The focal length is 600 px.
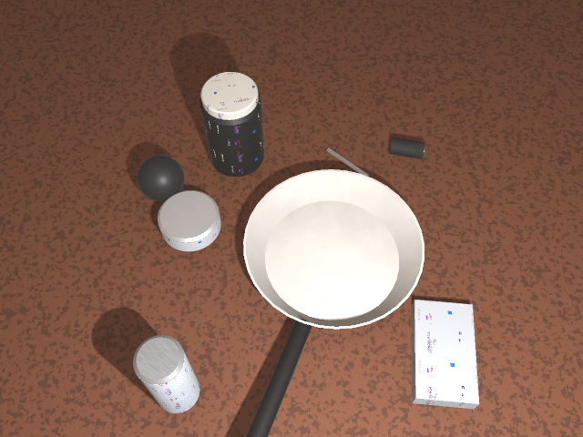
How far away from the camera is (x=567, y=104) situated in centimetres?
97.6

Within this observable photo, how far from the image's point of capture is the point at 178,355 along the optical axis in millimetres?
620

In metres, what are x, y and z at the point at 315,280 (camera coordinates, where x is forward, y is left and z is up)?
(0.807, -0.033, -0.084)

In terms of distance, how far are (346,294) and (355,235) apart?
9.2 centimetres

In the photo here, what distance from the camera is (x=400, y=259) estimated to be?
32.36 inches

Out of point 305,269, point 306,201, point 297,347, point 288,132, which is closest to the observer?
point 297,347

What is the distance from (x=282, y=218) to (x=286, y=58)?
0.324 meters

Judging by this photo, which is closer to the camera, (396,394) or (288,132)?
(396,394)

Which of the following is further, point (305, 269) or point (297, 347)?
point (305, 269)

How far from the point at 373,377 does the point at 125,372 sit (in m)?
0.311

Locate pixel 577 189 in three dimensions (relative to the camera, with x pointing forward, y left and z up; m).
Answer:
(0.889, -0.426, 0.043)

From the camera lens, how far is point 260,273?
2.609 feet

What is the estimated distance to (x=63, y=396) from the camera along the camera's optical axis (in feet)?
2.398

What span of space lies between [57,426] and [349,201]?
18.95 inches

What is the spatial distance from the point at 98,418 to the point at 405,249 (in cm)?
44.7

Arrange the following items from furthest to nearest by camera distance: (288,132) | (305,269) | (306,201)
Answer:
1. (288,132)
2. (306,201)
3. (305,269)

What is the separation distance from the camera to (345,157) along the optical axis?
919mm

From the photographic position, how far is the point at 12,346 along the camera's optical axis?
2.505ft

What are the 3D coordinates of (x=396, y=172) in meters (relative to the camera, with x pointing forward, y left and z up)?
(0.905, -0.160, 0.070)

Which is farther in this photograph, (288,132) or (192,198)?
(288,132)

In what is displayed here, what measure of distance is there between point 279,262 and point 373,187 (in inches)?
6.78

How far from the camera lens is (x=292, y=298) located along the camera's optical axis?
0.794 m

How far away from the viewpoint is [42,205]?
2.867ft
